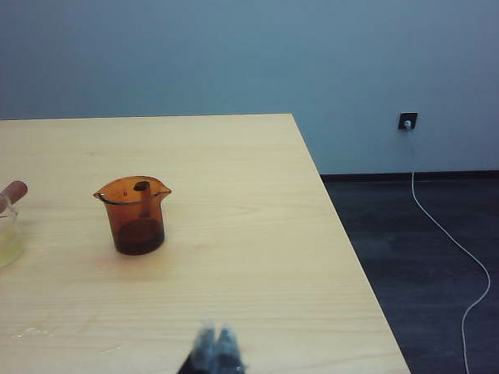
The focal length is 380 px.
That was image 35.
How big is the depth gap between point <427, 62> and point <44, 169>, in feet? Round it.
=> 4 feet
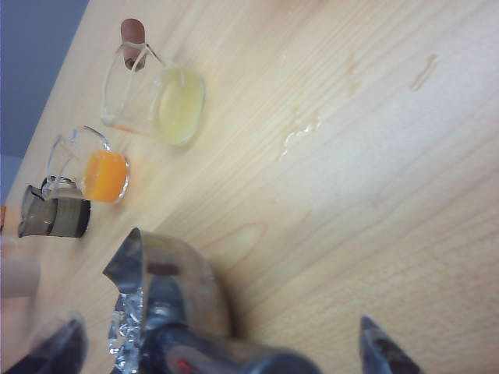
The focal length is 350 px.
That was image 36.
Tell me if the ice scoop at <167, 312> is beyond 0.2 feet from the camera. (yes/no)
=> yes
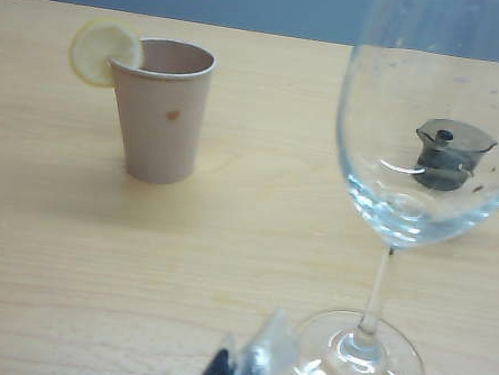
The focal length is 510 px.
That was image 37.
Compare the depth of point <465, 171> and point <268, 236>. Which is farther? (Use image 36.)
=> point <268, 236>
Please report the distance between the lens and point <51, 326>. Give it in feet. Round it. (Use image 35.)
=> 1 foot
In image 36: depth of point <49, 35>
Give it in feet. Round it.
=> 5 feet
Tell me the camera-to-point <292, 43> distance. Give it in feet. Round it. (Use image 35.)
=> 5 feet
